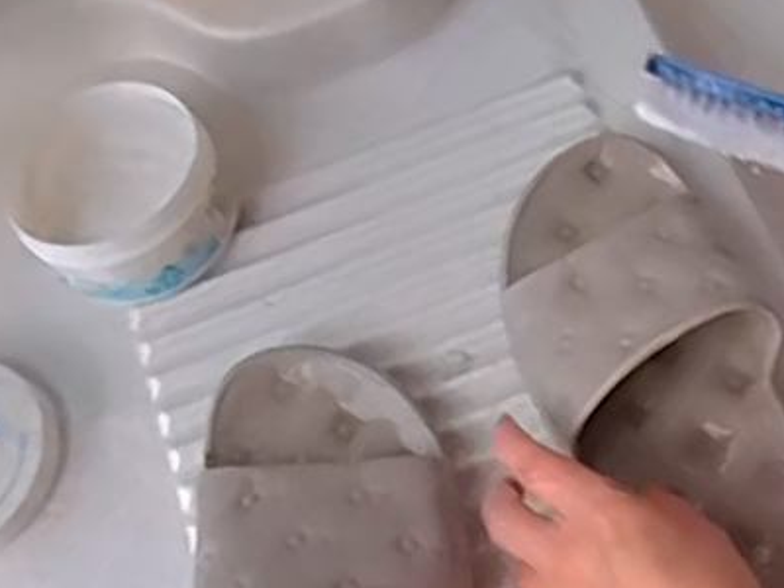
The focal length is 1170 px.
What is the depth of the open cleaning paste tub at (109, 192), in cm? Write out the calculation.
Endpoints: (10, 213), (234, 213)
True size ≈ 10.7 cm
Size in the image = 234 − 10 = 224 px
Distance from the camera = focal length × true size ÷ size in the image = 1170 × 10.7 ÷ 224 = 55.9 cm
